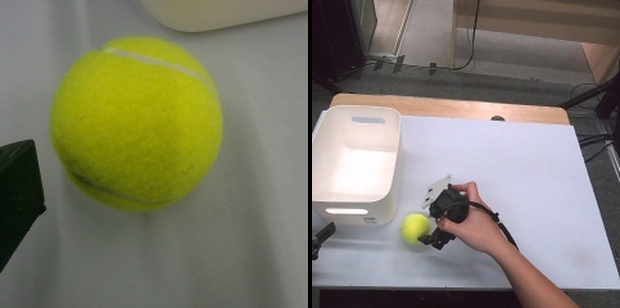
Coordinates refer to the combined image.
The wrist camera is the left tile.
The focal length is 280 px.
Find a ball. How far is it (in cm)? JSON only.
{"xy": [136, 122], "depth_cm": 8.3}
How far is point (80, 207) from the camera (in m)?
0.140
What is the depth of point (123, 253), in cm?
13.2
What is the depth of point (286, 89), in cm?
15.2
